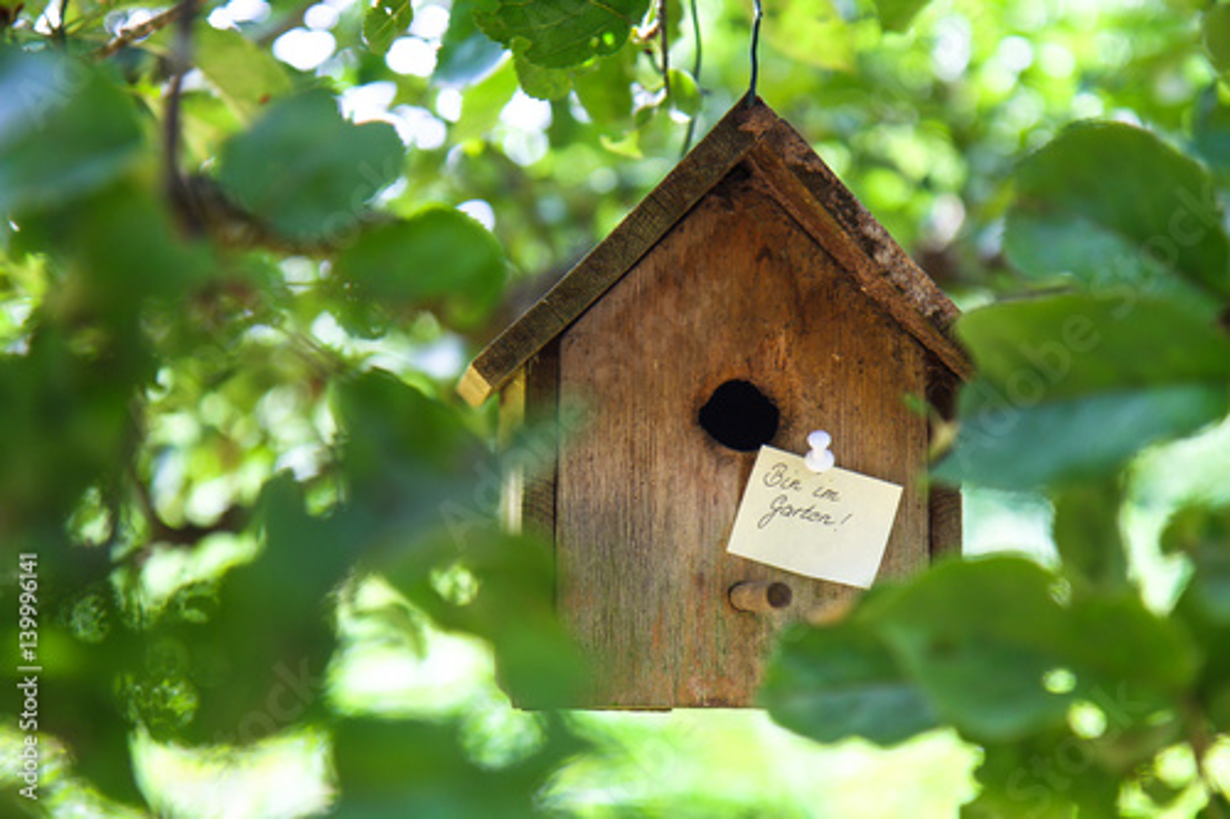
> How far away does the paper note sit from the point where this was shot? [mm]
Approximately 678 millimetres.
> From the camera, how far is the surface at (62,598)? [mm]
Approximately 342 millimetres.
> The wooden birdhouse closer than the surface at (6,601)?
No.
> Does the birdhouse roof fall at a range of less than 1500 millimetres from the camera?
Yes.
